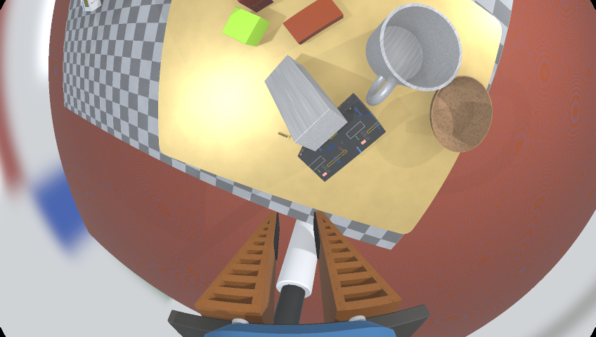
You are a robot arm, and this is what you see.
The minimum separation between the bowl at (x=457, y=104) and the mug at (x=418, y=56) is 1 inch.
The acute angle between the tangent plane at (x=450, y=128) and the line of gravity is 90°.
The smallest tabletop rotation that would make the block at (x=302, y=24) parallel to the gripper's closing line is 34°.
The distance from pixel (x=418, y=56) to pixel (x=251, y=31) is 8 inches.
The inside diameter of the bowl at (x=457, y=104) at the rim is 4 inches.
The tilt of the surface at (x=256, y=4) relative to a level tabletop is 90°.
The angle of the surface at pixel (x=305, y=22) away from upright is 90°.
